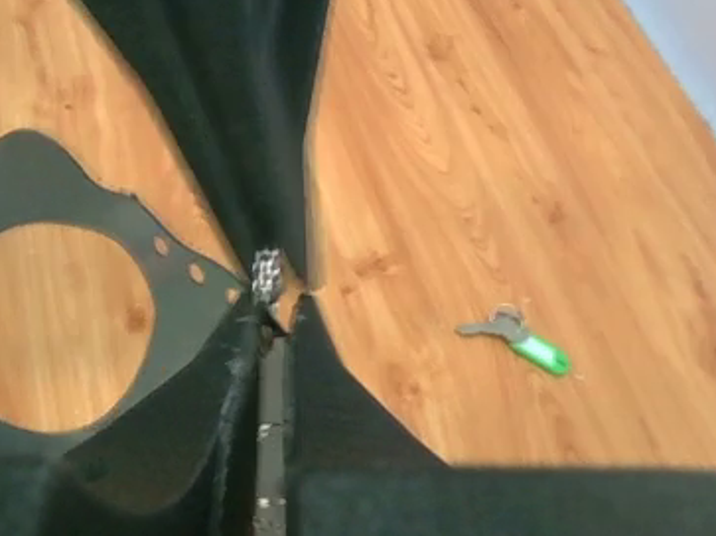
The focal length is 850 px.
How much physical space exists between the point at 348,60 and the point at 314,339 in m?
0.605

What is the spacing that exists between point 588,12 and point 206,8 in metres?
0.844

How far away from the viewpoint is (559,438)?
1.851ft

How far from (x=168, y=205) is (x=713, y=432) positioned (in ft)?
1.344

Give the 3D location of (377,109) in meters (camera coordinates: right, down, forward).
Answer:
(0.015, -0.129, 0.678)

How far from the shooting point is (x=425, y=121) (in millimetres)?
691

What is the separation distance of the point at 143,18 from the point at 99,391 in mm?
381

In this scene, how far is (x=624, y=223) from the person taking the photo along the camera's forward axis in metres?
0.711

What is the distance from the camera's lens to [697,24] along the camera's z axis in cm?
86.4

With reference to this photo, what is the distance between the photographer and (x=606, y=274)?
668mm

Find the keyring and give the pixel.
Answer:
(543, 353)

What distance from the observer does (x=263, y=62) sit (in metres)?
0.128

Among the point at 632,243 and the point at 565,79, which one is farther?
the point at 565,79

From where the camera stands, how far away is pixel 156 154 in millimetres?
570

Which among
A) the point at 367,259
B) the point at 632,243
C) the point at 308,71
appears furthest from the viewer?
the point at 632,243

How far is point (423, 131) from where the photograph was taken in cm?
68.2

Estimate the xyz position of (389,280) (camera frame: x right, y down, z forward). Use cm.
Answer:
(2.1, 0.8, 58.4)

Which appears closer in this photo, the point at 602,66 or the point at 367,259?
the point at 367,259
